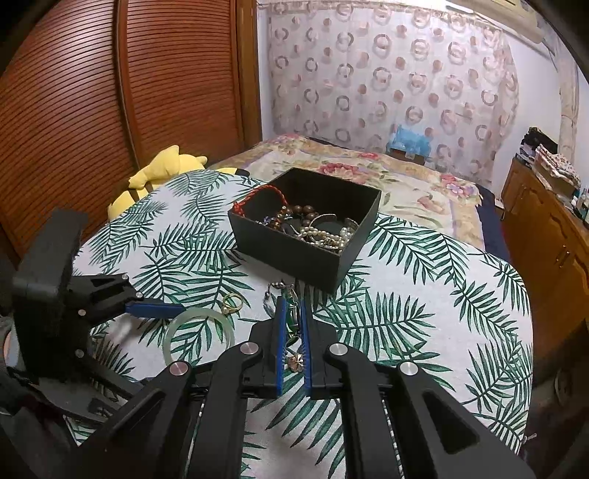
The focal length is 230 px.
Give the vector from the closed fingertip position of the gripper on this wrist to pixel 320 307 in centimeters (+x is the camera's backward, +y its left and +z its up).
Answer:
(-7.9, -2.5, -1.9)

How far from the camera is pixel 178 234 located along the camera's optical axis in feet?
0.978

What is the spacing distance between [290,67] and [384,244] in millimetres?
2210

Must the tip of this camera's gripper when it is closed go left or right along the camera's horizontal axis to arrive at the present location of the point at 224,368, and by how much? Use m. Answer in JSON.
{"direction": "left", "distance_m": 0.025}

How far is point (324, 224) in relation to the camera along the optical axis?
0.947 feet

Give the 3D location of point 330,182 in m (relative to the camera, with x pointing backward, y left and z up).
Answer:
(-0.282, -0.047, 0.085)

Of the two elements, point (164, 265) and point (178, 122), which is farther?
point (178, 122)

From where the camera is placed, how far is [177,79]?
0.741 meters

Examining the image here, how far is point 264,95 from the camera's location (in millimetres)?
1964

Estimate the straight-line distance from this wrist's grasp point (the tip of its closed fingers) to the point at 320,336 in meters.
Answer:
0.040

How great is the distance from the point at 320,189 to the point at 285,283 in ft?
0.454

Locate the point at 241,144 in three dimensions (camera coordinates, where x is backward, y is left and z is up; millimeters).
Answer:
(-1337, 336, 674)

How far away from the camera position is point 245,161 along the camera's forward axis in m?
1.089

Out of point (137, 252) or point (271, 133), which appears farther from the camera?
point (271, 133)

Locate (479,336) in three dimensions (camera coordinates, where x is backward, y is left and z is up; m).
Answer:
(-0.161, -0.192, -0.091)

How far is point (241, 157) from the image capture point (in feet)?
3.720

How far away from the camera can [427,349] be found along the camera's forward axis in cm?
16.5

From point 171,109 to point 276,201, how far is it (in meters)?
0.951

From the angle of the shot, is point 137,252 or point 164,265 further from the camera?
point 137,252

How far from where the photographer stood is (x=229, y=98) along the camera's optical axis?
1084 mm

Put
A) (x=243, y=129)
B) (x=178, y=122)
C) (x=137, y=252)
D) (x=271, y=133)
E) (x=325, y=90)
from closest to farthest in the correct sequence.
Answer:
(x=137, y=252) → (x=178, y=122) → (x=243, y=129) → (x=325, y=90) → (x=271, y=133)

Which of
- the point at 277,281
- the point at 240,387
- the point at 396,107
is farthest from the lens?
the point at 396,107

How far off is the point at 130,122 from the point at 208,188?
2.318ft

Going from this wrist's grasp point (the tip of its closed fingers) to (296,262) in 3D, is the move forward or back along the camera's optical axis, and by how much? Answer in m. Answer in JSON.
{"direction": "forward", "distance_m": 0.084}

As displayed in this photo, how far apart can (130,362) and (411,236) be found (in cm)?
36.1

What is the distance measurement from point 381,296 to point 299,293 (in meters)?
0.083

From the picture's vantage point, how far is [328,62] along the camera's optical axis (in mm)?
1486
